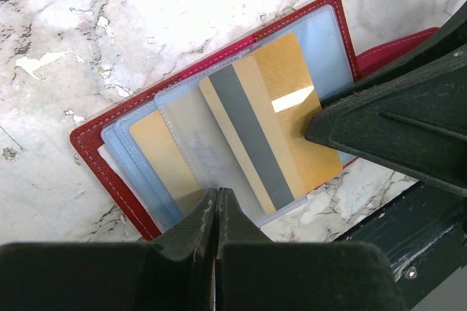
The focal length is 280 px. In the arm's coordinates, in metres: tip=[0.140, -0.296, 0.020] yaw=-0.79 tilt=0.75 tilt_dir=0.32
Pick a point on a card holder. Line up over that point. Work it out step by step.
Card holder: pixel (89, 146)
Spot straight below the gripper: (212, 188)
Offset right in the picture ≈ -0.060 m
Offset up in the picture ≈ 0.029 m
Picture right, in the arm's axes = (cos(yaw), sin(yaw)) = (cos(-0.79), sin(-0.79)) = (0.704, -0.710)
Picture up, in the arm's axes = (-sin(yaw), cos(yaw)) = (0.710, 0.704)
Move = offset right × picture right + offset up × picture up = -0.060 × (0.704, -0.710) + 0.029 × (0.710, 0.704) = (-0.022, 0.063) m
New position = tip + move = (0.140, -0.296) + (-0.022, 0.063) = (0.118, -0.233) m
Distance to move = √((-0.022)² + 0.063²) = 0.067 m
Lined up before moving (within 0.02 m)? 0.067 ≥ 0.02, so no
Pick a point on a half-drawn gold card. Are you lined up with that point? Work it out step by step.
Half-drawn gold card: pixel (293, 110)
Spot straight below the gripper: (212, 188)
Offset right in the picture ≈ 0.039 m
Offset up in the picture ≈ 0.043 m
Picture right, in the arm's axes = (cos(yaw), sin(yaw)) = (cos(-0.79), sin(-0.79)) = (0.704, -0.710)
Picture up, in the arm's axes = (-sin(yaw), cos(yaw)) = (0.710, 0.704)
Move = offset right × picture right + offset up × picture up = 0.039 × (0.704, -0.710) + 0.043 × (0.710, 0.704) = (0.058, 0.003) m
New position = tip + move = (0.140, -0.296) + (0.058, 0.003) = (0.198, -0.293) m
Distance to move = √(0.058² + 0.003²) = 0.058 m
Lined up (within 0.02 m)? 0.058 ≥ 0.02, so no
